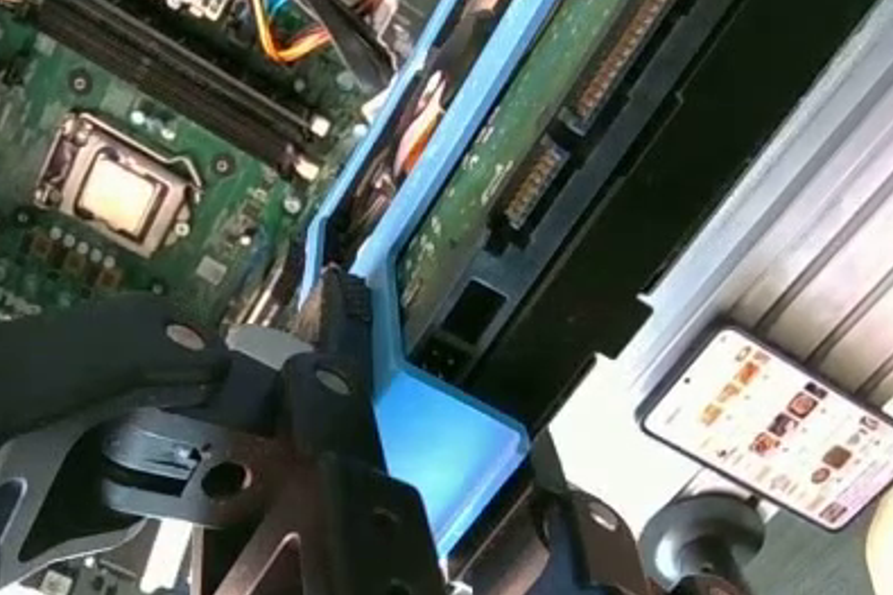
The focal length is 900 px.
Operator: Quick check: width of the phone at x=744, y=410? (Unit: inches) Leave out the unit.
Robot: 3.0
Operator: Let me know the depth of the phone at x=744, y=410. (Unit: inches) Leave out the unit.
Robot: 19.7
